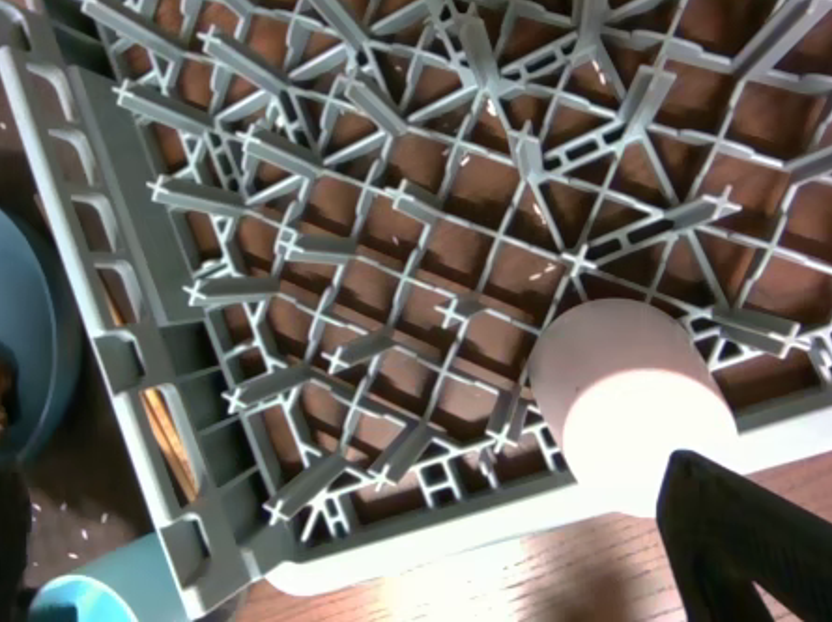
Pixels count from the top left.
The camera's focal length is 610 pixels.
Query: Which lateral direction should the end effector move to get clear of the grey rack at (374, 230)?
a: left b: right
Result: a
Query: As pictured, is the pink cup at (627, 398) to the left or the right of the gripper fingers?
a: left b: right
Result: b
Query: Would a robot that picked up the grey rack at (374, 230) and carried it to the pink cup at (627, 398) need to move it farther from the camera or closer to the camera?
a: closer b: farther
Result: a
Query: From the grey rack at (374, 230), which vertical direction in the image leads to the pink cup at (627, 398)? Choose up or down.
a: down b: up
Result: a
